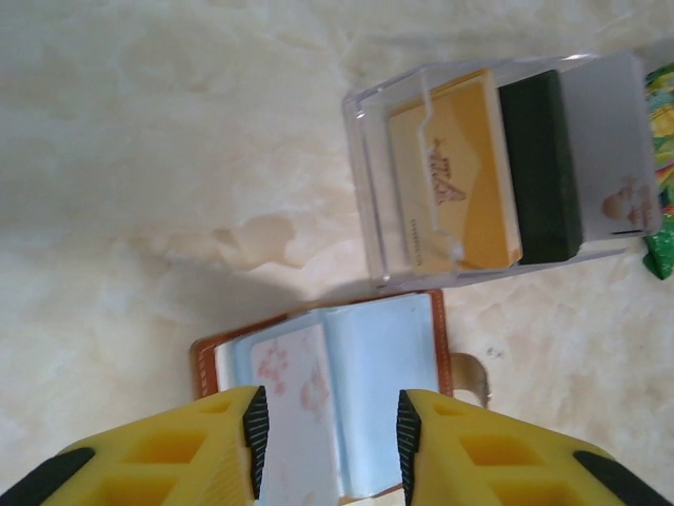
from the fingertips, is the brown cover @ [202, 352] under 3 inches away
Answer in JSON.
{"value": false}
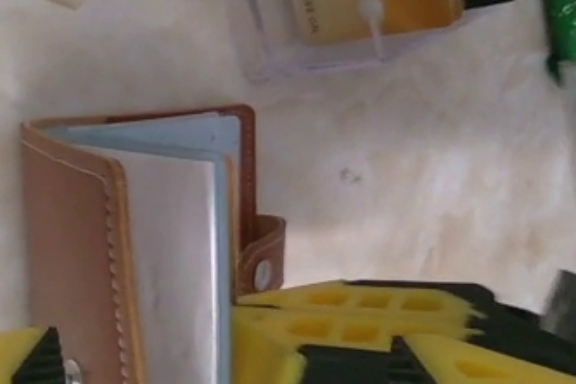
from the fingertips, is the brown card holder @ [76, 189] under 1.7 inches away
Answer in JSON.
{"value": false}
